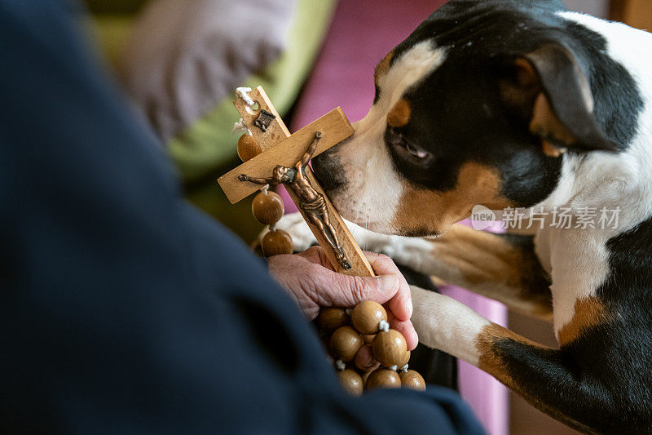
The distance from the camera to the spot at (637, 291) is 45.2 centimetres.
Between the spot at (468, 148) and the rosary at pixel (328, 231), the distance is 8.9 centimetres.
From the lens, the metal jesus figure is about 42.4 centimetres away.
The range from the camera to the rosary is 42.3 centimetres.
The distance separating the metal jesus figure at pixel (306, 198) and the wooden crucifix at pixel (296, 175) is roughly 1.4 centimetres.
